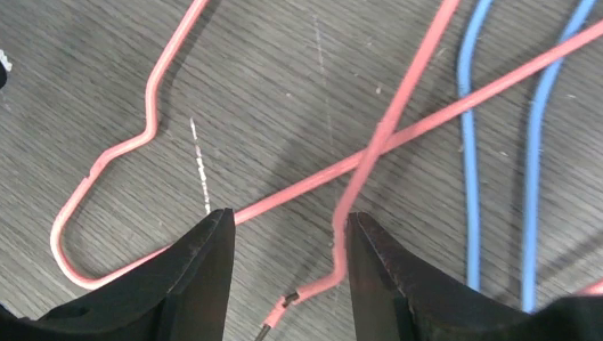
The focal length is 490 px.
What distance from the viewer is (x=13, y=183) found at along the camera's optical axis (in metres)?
0.220

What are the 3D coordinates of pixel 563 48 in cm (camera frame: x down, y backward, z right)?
(-3.7, -15.0, 8.0)

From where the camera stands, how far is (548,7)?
0.510ft

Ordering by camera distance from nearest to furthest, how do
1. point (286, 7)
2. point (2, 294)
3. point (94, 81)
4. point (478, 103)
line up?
point (478, 103), point (286, 7), point (94, 81), point (2, 294)

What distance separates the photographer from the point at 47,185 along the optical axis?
8.47 inches

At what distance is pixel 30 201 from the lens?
218 mm

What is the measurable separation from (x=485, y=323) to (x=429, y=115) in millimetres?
109

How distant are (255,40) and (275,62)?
1.1 centimetres

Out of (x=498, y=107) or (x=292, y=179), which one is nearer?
(x=498, y=107)

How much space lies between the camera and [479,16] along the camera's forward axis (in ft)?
0.519

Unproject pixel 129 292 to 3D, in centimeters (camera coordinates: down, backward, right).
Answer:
(2.1, -8.4, -2.9)

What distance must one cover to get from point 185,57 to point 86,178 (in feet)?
0.222

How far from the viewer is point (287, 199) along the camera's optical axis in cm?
18.3

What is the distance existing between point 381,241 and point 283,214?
0.254ft

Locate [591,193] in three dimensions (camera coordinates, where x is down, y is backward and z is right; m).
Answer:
(0.007, -0.158, 0.093)

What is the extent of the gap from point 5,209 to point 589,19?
245mm

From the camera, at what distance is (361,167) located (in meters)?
0.176

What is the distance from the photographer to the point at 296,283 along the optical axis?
18.8 centimetres

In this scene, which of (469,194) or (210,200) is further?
(210,200)

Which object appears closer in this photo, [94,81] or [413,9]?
[413,9]

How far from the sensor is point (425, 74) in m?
0.167

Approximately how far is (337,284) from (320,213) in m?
0.027

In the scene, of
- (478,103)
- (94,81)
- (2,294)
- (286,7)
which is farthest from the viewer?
(2,294)
